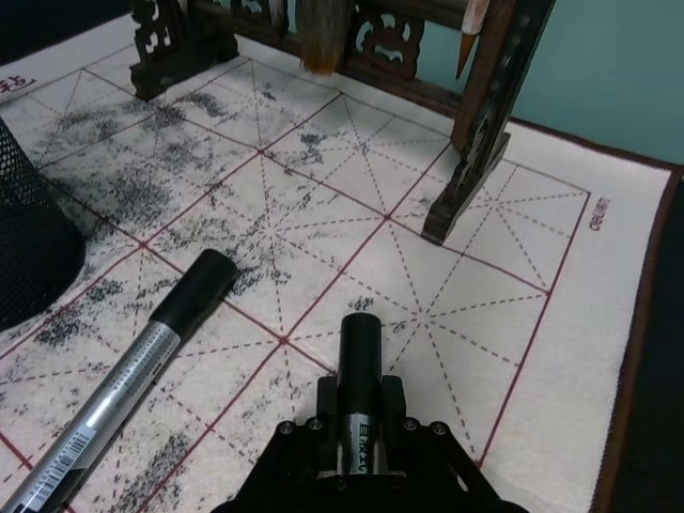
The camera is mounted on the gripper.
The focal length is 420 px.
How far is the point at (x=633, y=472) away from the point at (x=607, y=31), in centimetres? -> 25.3
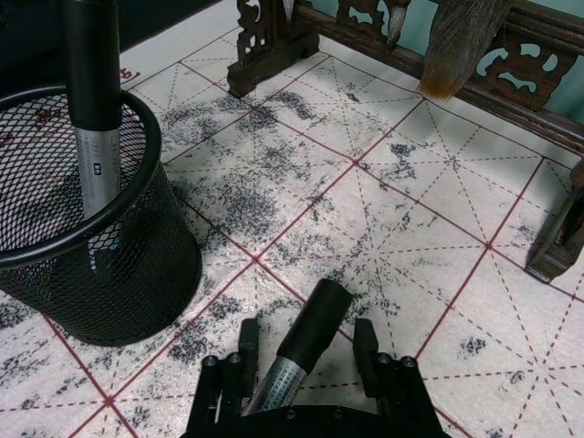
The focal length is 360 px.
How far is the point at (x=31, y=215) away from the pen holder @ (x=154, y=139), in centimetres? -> 12.9
